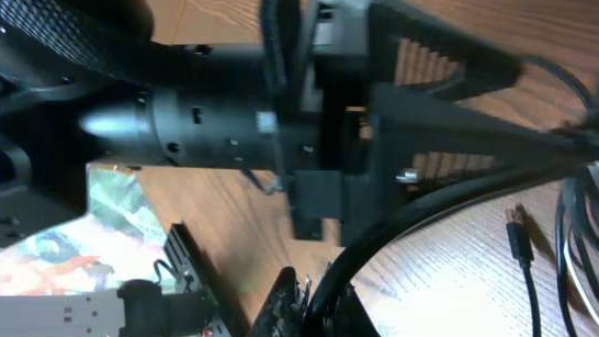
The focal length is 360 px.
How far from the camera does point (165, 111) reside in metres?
0.135

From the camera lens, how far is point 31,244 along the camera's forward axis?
936 millimetres

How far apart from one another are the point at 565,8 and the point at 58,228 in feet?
3.716

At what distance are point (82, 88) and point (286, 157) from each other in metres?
0.075

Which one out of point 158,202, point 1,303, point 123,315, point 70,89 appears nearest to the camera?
point 70,89

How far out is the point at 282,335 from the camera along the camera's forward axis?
6.4cm

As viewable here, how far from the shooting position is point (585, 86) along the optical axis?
251mm

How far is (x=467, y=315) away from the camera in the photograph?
29.0 centimetres

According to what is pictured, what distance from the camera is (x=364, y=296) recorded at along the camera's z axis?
36.8cm

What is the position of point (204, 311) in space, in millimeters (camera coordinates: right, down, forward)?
(-138, 209, 520)

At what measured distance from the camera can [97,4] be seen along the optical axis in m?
0.107

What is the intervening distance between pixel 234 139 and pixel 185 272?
52.9cm

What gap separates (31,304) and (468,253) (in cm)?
45.6

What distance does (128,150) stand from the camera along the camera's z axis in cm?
14.6

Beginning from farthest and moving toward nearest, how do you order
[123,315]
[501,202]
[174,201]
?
[174,201], [123,315], [501,202]

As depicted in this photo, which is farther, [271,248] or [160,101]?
[271,248]

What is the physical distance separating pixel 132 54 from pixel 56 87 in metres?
0.029

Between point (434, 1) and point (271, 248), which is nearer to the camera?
point (434, 1)

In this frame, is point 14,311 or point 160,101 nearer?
point 160,101

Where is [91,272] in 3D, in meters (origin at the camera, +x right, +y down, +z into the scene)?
(-0.616, 0.309, 1.058)

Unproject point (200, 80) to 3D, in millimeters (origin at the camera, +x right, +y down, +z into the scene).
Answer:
(-36, -32, 131)

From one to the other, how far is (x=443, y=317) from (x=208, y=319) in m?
0.348

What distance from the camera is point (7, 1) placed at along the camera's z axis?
0.302 feet
